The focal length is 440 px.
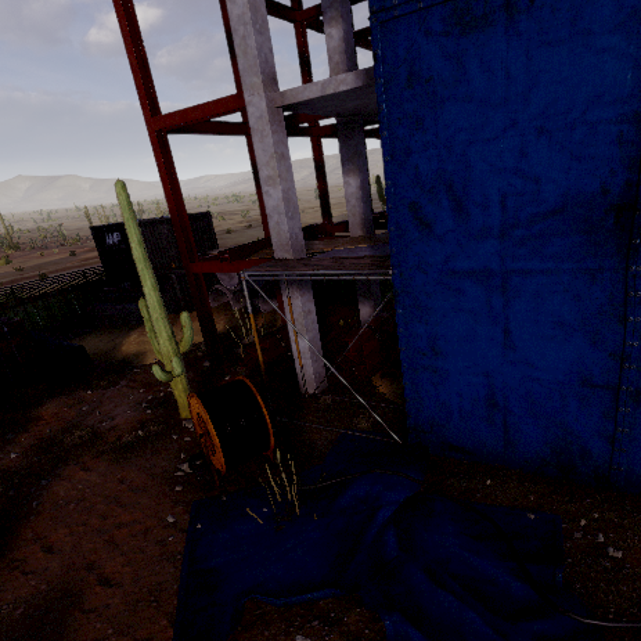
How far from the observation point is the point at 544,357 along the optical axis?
7.28 metres

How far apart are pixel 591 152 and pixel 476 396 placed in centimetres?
441

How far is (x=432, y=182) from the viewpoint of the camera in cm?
754

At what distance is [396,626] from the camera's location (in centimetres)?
541

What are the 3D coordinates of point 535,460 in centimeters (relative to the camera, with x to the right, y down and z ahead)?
(412, 268, 792)

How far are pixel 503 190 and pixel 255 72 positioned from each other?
270 inches

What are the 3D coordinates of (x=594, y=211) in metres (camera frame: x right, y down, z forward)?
(4.01, -1.58, 6.30)

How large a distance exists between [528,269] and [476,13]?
370cm

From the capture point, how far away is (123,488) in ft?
32.8

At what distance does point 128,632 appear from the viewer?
6.36 metres

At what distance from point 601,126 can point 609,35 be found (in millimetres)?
1036

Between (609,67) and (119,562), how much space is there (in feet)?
35.1

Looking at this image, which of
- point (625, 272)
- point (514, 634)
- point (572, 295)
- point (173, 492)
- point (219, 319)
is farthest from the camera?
point (219, 319)

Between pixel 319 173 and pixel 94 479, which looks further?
pixel 319 173

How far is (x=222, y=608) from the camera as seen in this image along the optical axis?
635cm

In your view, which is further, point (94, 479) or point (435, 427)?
point (94, 479)

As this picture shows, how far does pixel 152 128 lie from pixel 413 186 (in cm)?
896

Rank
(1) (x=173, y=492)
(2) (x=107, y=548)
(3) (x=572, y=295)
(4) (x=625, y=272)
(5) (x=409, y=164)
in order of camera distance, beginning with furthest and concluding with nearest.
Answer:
1. (1) (x=173, y=492)
2. (2) (x=107, y=548)
3. (5) (x=409, y=164)
4. (3) (x=572, y=295)
5. (4) (x=625, y=272)

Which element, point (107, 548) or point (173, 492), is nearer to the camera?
point (107, 548)

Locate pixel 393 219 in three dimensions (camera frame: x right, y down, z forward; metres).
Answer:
(1.36, -1.79, 8.13)

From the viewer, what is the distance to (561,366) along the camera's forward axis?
7.17 m

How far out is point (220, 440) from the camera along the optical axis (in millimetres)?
8513

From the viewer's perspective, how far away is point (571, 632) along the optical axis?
16.3 ft
